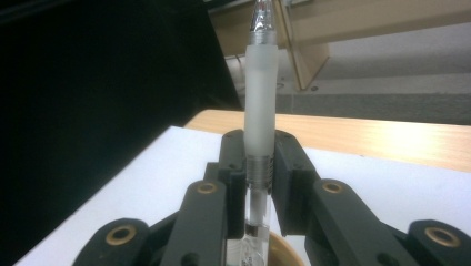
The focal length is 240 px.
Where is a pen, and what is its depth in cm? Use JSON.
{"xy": [262, 48], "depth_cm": 8.1}
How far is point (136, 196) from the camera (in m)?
0.39
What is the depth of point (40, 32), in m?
0.72
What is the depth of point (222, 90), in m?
1.37
